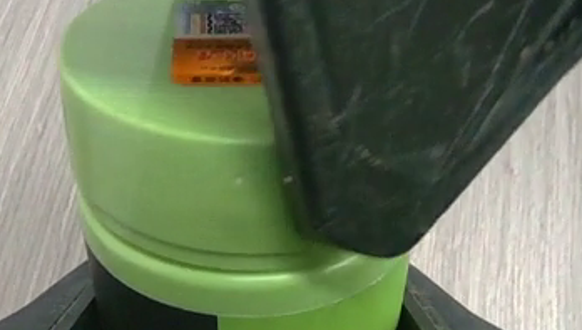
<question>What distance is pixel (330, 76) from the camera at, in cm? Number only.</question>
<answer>6.3</answer>
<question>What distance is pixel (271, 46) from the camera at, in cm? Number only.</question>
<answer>6.2</answer>
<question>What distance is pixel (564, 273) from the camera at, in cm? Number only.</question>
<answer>34.0</answer>
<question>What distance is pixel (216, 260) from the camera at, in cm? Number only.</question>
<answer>8.5</answer>
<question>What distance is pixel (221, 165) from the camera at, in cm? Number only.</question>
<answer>7.8</answer>
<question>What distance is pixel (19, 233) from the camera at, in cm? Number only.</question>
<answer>35.1</answer>
